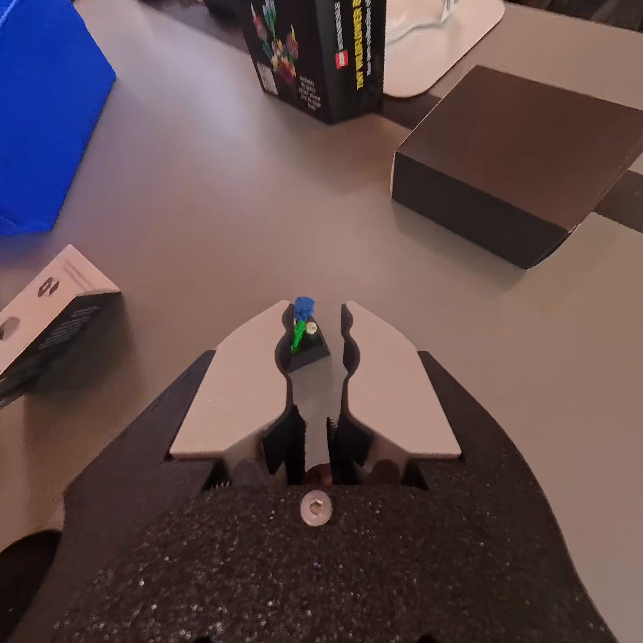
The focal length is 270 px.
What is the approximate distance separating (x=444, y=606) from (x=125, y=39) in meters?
0.68

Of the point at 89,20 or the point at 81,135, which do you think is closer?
the point at 81,135

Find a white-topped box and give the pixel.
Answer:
(52, 313)

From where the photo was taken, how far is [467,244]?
0.689 feet

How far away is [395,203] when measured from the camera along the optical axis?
0.23 metres

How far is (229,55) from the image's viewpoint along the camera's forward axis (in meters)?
0.35

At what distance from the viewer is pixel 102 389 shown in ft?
0.74

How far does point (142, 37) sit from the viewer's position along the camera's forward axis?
0.41 metres

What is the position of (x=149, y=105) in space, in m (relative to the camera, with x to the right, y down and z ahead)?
(-0.220, -0.277, 0.346)

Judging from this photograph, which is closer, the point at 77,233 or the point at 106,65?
the point at 77,233

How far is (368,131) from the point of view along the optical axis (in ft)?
0.87

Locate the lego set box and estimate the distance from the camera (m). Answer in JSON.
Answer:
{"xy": [320, 59], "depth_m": 0.226}

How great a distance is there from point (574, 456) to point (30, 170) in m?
0.52

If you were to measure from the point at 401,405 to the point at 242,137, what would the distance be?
0.33m

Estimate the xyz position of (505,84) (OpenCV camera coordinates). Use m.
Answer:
(0.131, -0.169, 0.193)

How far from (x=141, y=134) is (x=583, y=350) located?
48.6cm

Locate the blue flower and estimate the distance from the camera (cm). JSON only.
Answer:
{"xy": [304, 306], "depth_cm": 15.1}

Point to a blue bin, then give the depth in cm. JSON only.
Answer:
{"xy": [45, 115], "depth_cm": 29.2}

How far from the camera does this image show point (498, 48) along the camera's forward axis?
0.886ft

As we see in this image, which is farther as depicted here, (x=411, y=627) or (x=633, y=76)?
(x=633, y=76)

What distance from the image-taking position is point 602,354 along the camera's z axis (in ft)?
0.56
